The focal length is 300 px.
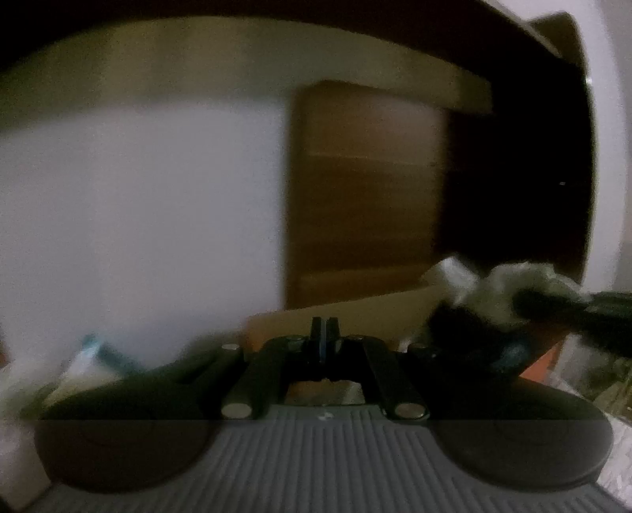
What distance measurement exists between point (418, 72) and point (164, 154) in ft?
1.03

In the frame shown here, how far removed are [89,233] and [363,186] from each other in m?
0.31

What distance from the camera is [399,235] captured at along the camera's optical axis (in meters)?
0.36

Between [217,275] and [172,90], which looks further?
[217,275]

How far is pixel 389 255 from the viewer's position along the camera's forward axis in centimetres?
36.4

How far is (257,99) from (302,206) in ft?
0.41

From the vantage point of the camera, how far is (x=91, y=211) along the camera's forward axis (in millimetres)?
237

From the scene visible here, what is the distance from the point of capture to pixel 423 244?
377mm

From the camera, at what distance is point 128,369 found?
301 mm

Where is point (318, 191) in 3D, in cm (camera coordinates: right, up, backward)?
(-0.8, 7.5, -30.9)

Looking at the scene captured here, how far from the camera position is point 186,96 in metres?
0.24

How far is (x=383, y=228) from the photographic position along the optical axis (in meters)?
0.35

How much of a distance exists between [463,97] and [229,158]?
1.051 ft

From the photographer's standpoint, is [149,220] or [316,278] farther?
[316,278]

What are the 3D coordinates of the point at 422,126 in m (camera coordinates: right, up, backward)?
(0.120, 0.168, -0.327)

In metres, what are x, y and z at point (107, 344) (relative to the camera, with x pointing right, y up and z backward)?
(-0.270, -0.102, -0.281)

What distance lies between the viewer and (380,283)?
1.222ft

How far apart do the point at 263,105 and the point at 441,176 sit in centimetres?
23.7

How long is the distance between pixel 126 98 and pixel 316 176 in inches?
8.88

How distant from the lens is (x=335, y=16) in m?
0.25
